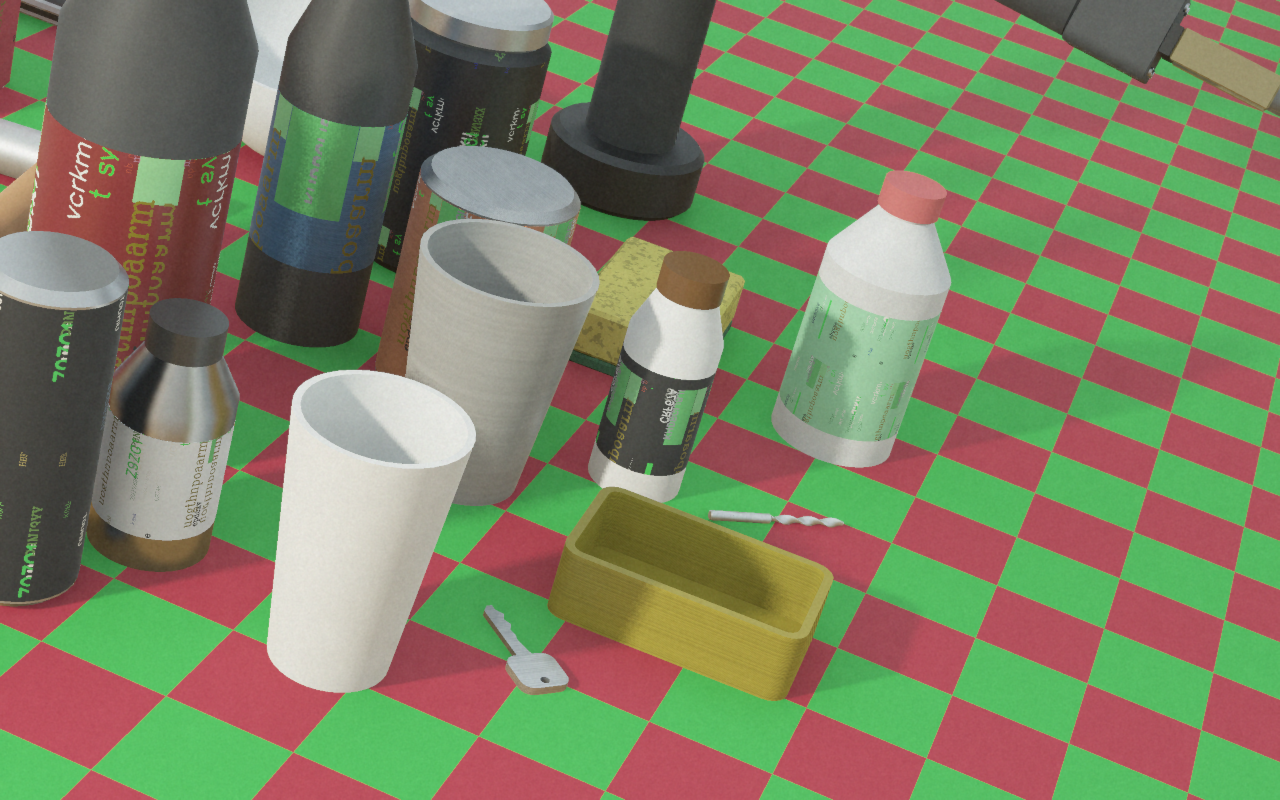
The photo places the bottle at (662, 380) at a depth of 40 inches.
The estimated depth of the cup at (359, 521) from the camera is 32 inches.
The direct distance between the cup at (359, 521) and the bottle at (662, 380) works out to 9 inches.
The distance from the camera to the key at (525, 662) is 36 inches.
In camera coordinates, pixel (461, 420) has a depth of 34 inches.
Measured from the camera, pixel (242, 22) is 35 inches away.
